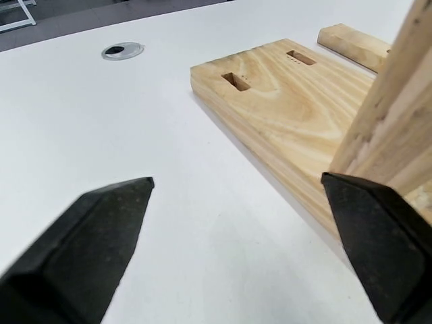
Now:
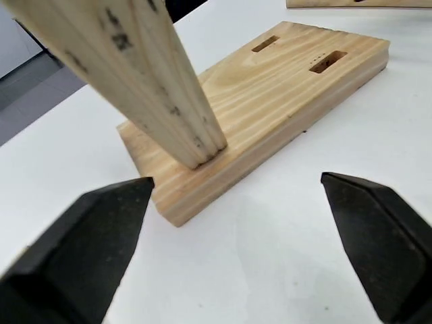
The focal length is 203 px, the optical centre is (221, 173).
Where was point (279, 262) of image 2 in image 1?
[131, 305]
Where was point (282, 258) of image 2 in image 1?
[137, 301]
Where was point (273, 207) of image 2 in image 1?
[169, 238]
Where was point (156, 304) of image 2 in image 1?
out of view
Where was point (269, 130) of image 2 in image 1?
moved
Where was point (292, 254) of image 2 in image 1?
[149, 302]
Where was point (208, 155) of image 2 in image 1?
moved
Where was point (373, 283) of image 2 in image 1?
on the gripper
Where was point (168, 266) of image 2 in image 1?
hidden
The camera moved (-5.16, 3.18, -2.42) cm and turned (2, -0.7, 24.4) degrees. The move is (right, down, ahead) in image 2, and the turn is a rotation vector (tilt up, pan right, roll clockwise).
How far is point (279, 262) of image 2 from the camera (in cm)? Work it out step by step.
Same point in image 1: (131, 305)
Lens distortion: small
Corrected for the turn = (131, 305) rotated by (-2, 0.7, -24.4) degrees = (197, 340)
Shift in x = 197 - 279 = -82 px
Pixels from centre = 197 - 221 = -24 px
Depth = (focal length × move right - pixels from centre × move ahead) / shift = (203 × (-5.16) - (-24) × (-2.42)) / (-82) = (-1047.48 - 58.08) / (-82) = -1105.56 / (-82) = 13.5 cm
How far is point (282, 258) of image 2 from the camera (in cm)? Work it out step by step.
Same point in image 1: (137, 301)
Lens distortion: small
Corrected for the turn = (137, 301) rotated by (-2, 0.7, -24.4) degrees = (201, 334)
Shift in x = 201 - 282 = -81 px
Pixels from centre = 201 - 221 = -20 px
Depth = (focal length × move right - pixels from centre × move ahead) / shift = (203 × (-5.16) - (-20) × (-2.42)) / (-81) = (-1047.48 - 48.4) / (-81) = -1095.88 / (-81) = 13.5 cm
